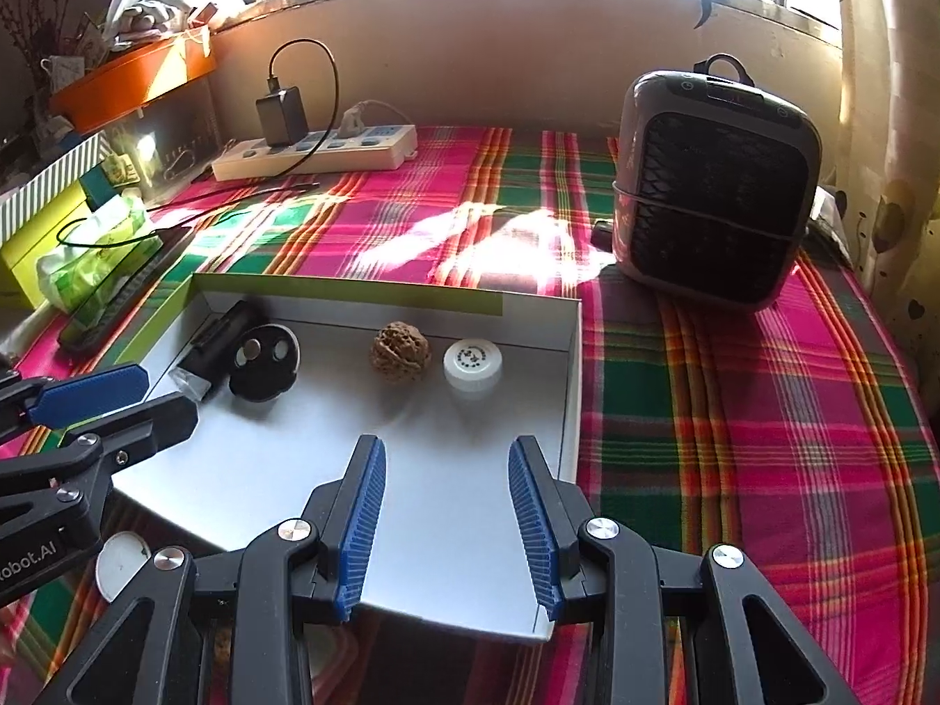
Input: In a coordinate system for this image where y increases upward, would the walnut at (401, 352) get a lower y value than the small heater at (718, 170)?
Output: Yes
Input: In a photo editor, should I drag the walnut at (401, 352) left or right to bring it horizontally closer to the small heater at (718, 170)?
Output: Right
Input: From the camera's viewpoint, should the small heater at (718, 170) be moved left or right to close the sideways gap to the walnut at (401, 352)?
Output: Left
